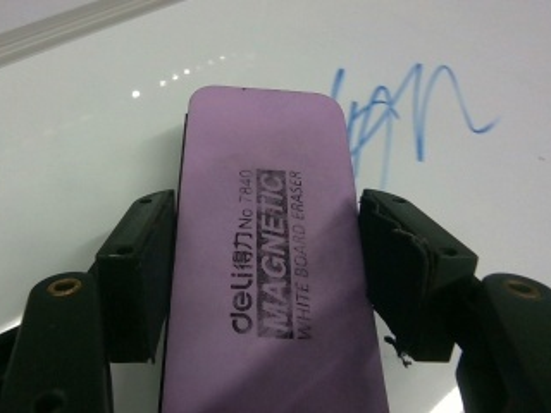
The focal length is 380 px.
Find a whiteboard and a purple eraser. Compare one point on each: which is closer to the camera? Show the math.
Whiteboard: at (16, 159), depth ≈ 13.7 cm
Purple eraser: at (274, 351), depth ≈ 7.7 cm
Compare the depths: 7.7 < 13.7
Closer: purple eraser
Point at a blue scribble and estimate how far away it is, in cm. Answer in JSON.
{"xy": [376, 116], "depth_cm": 16.0}
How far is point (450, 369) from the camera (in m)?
0.114
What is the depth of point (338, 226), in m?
0.091
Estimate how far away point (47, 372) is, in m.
0.049
